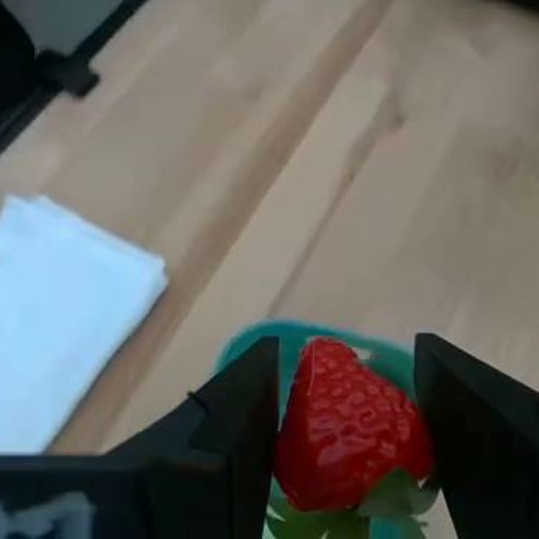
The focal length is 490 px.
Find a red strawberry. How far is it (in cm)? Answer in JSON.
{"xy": [352, 434], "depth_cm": 8.4}
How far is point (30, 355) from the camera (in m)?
0.27
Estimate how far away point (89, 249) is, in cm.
29.4
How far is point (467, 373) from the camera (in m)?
0.08
